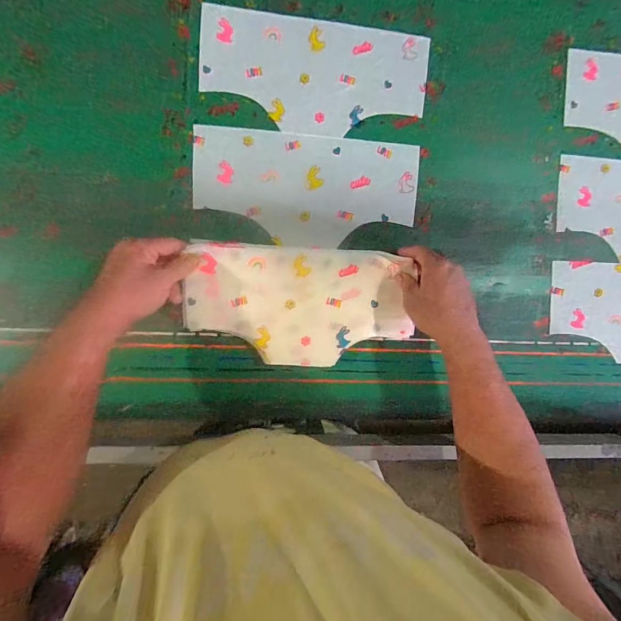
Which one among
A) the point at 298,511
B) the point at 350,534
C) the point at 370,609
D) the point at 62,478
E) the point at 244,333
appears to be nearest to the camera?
the point at 370,609

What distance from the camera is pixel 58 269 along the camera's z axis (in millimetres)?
537

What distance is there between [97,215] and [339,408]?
44.4 centimetres

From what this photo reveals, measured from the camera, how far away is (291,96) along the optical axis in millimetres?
524

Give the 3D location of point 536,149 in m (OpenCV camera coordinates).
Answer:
(0.338, -0.239, 0.523)

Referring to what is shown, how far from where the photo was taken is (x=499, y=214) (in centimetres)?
52.0

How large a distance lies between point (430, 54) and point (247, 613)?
657mm

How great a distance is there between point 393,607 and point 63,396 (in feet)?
1.110

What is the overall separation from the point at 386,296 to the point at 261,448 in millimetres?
257

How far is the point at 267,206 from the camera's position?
0.530 metres

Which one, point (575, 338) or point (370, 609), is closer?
point (370, 609)

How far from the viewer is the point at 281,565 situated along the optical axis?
0.257m

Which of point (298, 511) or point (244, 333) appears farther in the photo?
point (244, 333)

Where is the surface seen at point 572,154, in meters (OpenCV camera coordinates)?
(0.395, -0.234, 0.521)

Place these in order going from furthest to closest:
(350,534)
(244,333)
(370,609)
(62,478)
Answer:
1. (244,333)
2. (62,478)
3. (350,534)
4. (370,609)

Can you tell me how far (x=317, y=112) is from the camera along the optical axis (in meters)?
0.524

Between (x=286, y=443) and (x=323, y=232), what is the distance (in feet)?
0.951

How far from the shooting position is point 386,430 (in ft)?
1.897

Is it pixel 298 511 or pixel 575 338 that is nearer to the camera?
pixel 298 511

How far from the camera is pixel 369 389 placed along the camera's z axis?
23.48 inches

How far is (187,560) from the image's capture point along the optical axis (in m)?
0.271

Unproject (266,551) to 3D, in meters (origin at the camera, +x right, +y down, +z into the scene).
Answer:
(-0.030, 0.176, 0.270)

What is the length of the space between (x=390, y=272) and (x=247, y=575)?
1.245ft
